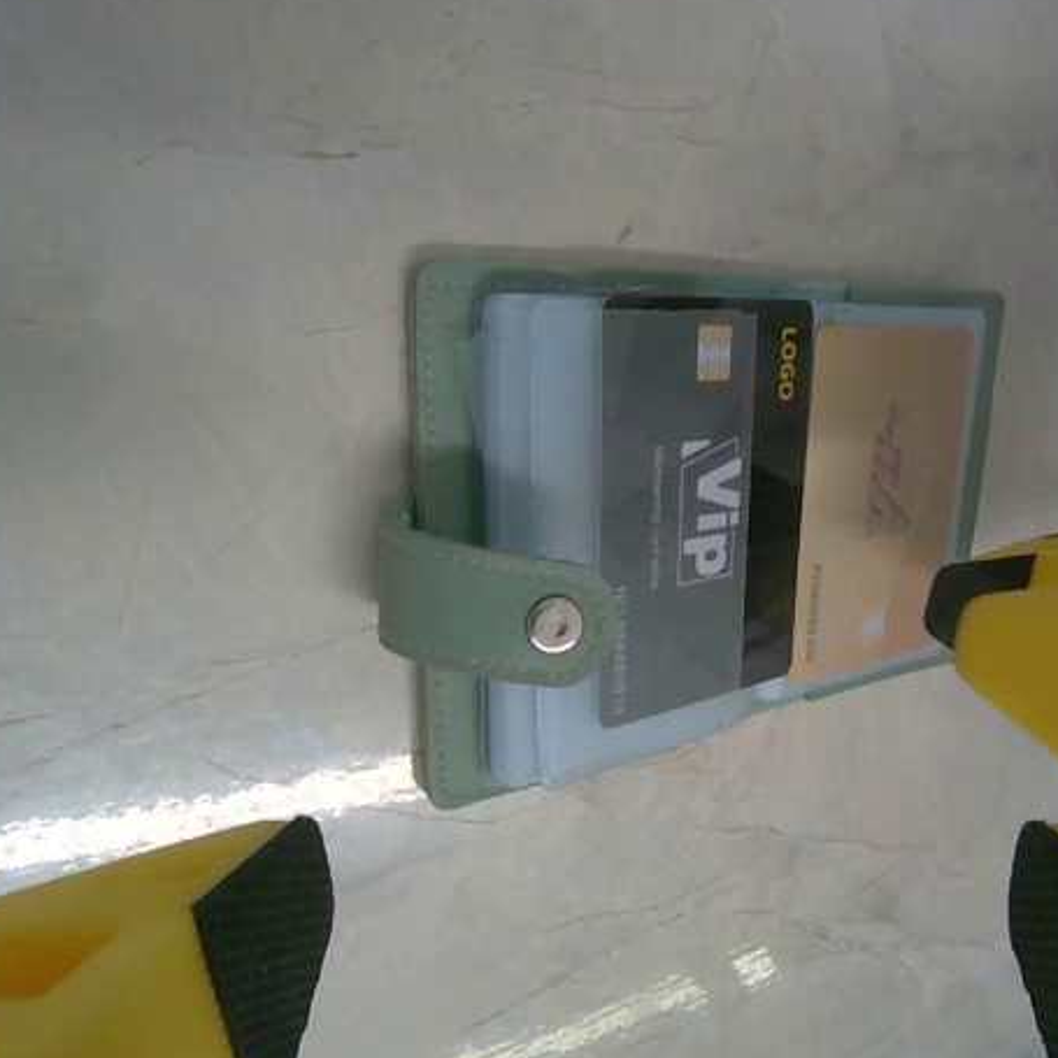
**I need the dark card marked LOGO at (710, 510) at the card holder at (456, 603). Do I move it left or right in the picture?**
left

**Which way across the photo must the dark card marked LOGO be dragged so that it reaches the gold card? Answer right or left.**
right

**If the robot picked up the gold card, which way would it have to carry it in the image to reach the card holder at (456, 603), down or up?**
down

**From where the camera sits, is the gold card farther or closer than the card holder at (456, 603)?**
farther

